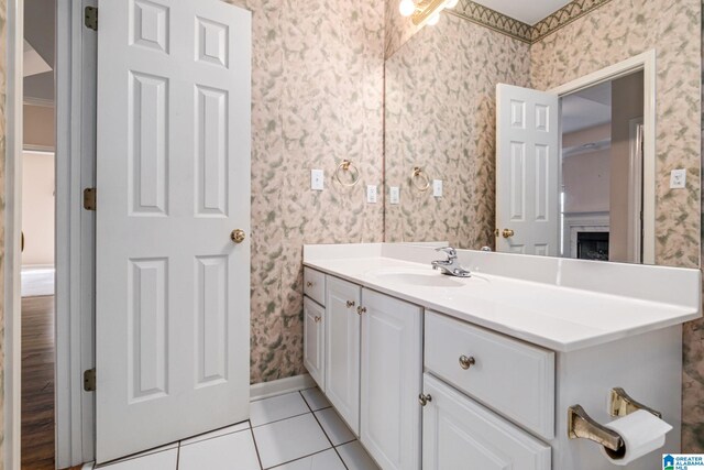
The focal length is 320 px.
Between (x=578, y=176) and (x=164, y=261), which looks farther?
(x=164, y=261)

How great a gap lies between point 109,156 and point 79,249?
1.33 ft

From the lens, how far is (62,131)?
129cm

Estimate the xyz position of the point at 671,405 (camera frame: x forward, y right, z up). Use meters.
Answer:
(0.83, 0.83, -0.44)

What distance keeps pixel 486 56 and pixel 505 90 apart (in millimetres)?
237

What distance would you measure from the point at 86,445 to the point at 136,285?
2.26 ft

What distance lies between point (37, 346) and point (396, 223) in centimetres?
296

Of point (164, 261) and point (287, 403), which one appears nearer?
point (164, 261)

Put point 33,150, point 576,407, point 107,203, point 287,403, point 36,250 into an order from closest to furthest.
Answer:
point 576,407, point 107,203, point 287,403, point 33,150, point 36,250

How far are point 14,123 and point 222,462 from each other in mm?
1352

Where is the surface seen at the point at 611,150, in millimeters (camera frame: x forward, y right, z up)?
(944, 770, 252)

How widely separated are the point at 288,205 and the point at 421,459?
1.36 meters

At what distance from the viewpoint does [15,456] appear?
0.66 m

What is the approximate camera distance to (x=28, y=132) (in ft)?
15.5

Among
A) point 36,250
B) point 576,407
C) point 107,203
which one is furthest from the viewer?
point 36,250

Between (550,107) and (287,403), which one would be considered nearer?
(550,107)

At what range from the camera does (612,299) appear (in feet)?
2.94

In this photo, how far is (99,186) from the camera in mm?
1321

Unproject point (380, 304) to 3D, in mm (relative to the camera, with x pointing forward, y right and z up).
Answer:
(1113, 98, -243)

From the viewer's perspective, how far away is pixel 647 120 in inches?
35.0

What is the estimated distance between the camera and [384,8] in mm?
2113

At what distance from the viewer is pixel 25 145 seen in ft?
15.8

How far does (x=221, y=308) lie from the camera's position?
1.56 meters
